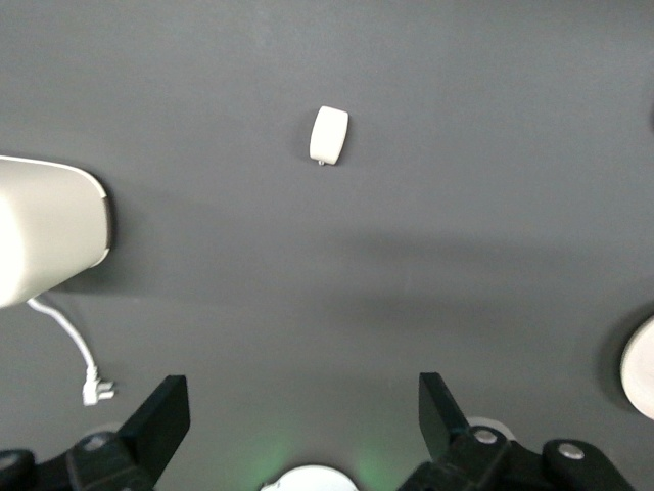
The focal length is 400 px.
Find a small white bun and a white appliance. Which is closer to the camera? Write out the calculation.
Small white bun: at (329, 134), depth ~ 44.8 cm
White appliance: at (41, 240), depth ~ 39.5 cm
Depths: 39.5 < 44.8
Answer: white appliance
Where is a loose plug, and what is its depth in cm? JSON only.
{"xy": [97, 387], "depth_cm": 59.5}
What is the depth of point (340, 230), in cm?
51.9
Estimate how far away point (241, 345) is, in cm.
57.7
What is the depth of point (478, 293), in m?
0.539
